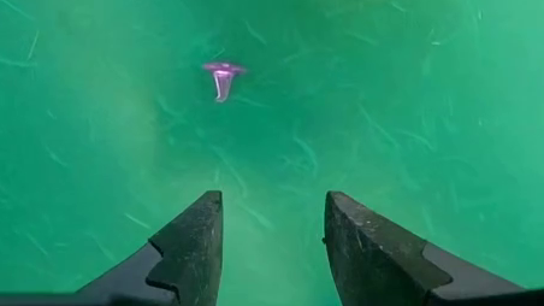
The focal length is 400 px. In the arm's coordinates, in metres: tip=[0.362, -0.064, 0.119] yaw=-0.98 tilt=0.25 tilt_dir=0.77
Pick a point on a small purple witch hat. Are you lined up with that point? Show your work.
Small purple witch hat: pixel (222, 77)
Going straight down, the gripper lands at: (275, 154)
Offset right in the image ≈ -0.031 m
Offset up in the image ≈ 0.044 m
Image right, in the arm's axes = (cos(yaw), sin(yaw)) = (cos(-0.98), sin(-0.98)) = (0.557, -0.830)
Image up, in the arm's axes = (-sin(yaw), cos(yaw)) = (0.830, 0.557)
Move = offset right * image right + offset up * image up = -0.031 * (0.557, -0.830) + 0.044 * (0.830, 0.557) = (0.019, 0.050) m
New position = tip + move = (0.362, -0.064) + (0.019, 0.050) = (0.381, -0.014) m
Distance to move = sqrt(0.019^2 + 0.050^2) = 0.053 m
Lined up (within 0.02 m)? 0.053 >= 0.02, so no
